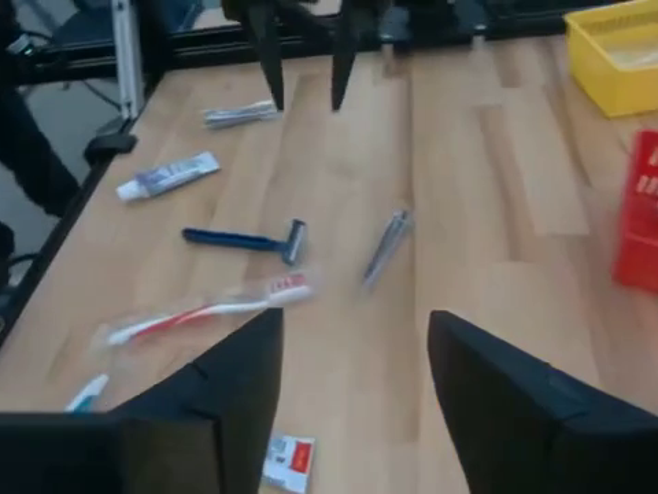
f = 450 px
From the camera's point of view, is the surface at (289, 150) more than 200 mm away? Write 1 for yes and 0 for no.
1
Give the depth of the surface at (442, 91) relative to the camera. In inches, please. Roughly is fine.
It's about 19 in away.
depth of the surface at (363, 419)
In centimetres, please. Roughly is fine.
Looks like 28 cm.
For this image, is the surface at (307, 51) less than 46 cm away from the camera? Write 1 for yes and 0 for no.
0
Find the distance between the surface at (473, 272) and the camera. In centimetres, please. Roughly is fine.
It's roughly 34 cm from the lens.
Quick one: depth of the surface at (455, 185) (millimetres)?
Close to 393 mm.
